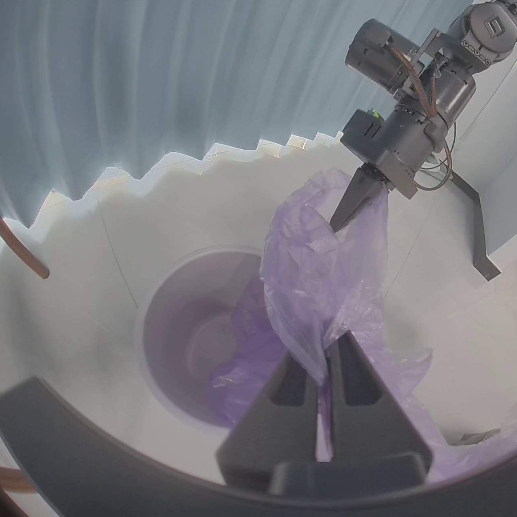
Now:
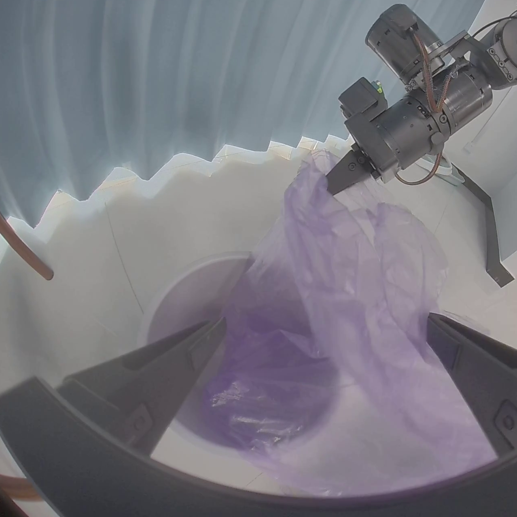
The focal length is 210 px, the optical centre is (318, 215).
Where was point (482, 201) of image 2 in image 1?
[470, 197]
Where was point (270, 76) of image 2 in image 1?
[259, 76]
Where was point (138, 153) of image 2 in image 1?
[130, 154]
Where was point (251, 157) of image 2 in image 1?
[241, 156]
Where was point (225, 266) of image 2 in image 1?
[215, 259]
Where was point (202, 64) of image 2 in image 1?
[192, 65]
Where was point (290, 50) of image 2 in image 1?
[278, 50]
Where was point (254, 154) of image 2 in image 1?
[244, 152]
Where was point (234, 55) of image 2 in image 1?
[223, 56]
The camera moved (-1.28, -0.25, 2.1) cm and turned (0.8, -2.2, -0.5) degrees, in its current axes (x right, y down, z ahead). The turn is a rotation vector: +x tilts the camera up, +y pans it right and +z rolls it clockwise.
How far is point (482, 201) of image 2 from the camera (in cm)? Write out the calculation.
In image 1: (470, 197)
Lens distortion: too large to triangulate
Depth by eye ~ 173.3 cm
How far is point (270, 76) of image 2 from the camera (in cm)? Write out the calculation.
In image 1: (259, 76)
Lens distortion: too large to triangulate
Depth by eye ~ 61.0 cm
